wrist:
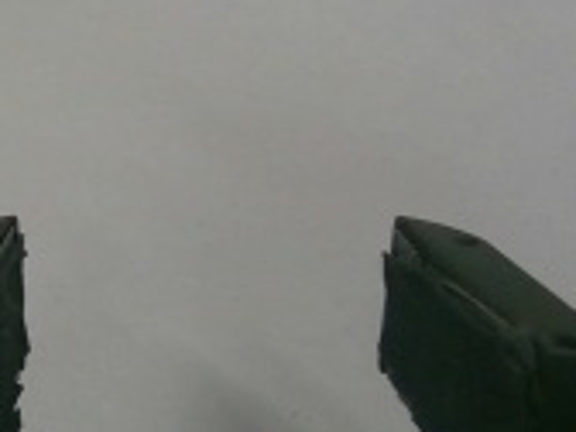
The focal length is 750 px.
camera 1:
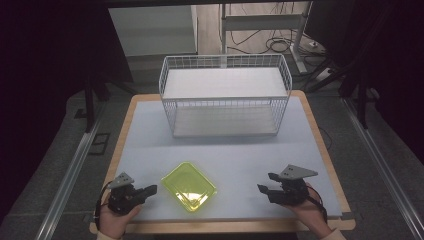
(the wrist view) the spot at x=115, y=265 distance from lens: 6 inches
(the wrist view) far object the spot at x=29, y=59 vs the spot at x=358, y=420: the spot at x=29, y=59
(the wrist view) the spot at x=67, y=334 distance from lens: 6 inches
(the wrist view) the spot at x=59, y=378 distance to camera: 6 inches
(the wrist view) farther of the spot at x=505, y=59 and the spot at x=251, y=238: the spot at x=505, y=59
